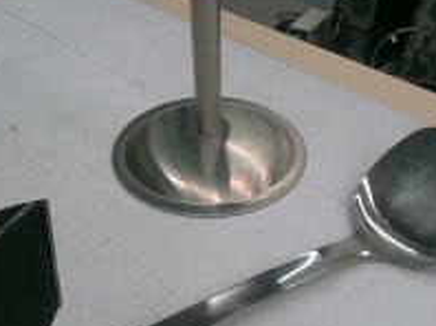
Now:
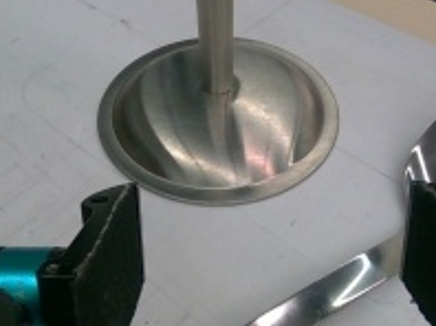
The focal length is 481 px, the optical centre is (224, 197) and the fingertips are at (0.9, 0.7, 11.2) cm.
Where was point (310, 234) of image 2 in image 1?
[275, 240]
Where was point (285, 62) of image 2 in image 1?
[266, 116]
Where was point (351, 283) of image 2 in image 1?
[298, 268]
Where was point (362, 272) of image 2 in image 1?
[308, 261]
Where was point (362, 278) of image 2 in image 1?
[308, 266]
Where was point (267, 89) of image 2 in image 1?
[249, 133]
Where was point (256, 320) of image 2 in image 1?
[221, 292]
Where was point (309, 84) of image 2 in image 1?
[284, 132]
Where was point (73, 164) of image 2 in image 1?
[90, 183]
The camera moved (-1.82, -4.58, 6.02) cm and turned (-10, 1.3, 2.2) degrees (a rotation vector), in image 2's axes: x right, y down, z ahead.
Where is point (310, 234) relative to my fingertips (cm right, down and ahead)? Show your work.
In image 1: (275, 240)
Lens distortion: small
Without the rotation = (275, 240) rotated by (10, -1.3, -2.2) degrees = (264, 154)
Disparity in y = 154 - 234 = -80 px
Pixels from centre = 154 - 197 = -43 px
Depth = (focal length * move down - pixels from centre * move ahead) / disparity = (481 * (-4.58) - (-43) * 6.02) / (-80) = (-2202.98 - (-258.86)) / (-80) = -1944.12 / (-80) = 24.3 cm
Right of the camera = (x - centre x) * depth / focal length = (310 - 224) * 24.3 / 481 = 4.3 cm
Down from the camera = (y - centre y) * depth / focal length = (234 - 197) * 24.3 / 481 = 1.9 cm
Offset = (right, down, depth) - fingertips = (4.3, 1.9, 24.3) - (0.9, 0.7, 11.2) = (3.4, 1.2, 13.1) cm
Would the fingertips close on that exact spot? no
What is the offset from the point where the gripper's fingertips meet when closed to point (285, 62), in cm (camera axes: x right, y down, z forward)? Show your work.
In image 1: (266, 116)
Lens distortion: small
Without the rotation = (266, 116) rotated by (10, -1.3, -2.2) degrees = (252, 25)
Disparity in y = 25 - 62 = -37 px
Pixels from centre = 25 - 197 = -172 px
Depth = (focal length * move down - pixels from centre * move ahead) / disparity = (481 * (-4.58) - (-172) * 6.02) / (-37) = (-2202.98 - (-1035.44)) / (-37) = -1167.54 / (-37) = 31.6 cm
Right of the camera = (x - centre x) * depth / focal length = (285 - 224) * 31.6 / 481 = 4.0 cm
Down from the camera = (y - centre y) * depth / focal length = (62 - 197) * 31.6 / 481 = -8.9 cm
Offset = (right, down, depth) - fingertips = (4.0, -8.9, 31.6) - (0.9, 0.7, 11.2) = (3.1, -9.6, 20.4) cm
Would the fingertips close on that exact spot? no
